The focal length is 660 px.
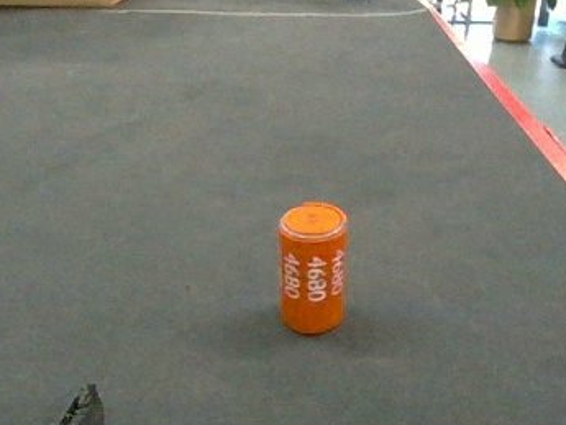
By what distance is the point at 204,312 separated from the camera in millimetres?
478

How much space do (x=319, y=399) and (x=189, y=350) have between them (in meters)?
0.097

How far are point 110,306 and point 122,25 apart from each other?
1.025m

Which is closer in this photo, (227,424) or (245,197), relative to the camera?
(227,424)

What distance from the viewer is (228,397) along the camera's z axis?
1.315 feet

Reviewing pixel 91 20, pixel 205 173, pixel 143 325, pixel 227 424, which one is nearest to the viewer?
pixel 227 424

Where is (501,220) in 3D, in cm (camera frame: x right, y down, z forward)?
(20.4, 0.8, 60.9)

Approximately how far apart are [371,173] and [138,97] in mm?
403

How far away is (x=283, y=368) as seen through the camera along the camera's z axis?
1.388 feet

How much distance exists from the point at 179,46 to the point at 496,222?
79.1 centimetres

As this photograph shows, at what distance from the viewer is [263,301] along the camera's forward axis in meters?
0.490

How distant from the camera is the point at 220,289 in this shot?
50.5cm

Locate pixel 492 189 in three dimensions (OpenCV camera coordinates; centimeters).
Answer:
(21.7, -2.4, 67.1)

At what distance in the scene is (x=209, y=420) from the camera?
1.262ft

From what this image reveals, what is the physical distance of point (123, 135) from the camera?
0.812 meters

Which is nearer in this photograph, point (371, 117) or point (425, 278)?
point (425, 278)

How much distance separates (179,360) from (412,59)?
830 millimetres

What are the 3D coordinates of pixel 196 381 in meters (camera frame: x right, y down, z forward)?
(-0.054, 0.106, 0.413)

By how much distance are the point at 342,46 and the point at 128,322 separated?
86.4 centimetres

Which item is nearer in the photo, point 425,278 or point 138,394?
point 138,394

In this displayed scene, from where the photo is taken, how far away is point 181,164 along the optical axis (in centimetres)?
73.2

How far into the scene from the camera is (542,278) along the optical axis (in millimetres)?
516

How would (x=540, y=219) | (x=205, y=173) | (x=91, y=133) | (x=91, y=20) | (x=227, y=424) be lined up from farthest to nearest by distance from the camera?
1. (x=91, y=20)
2. (x=91, y=133)
3. (x=205, y=173)
4. (x=540, y=219)
5. (x=227, y=424)
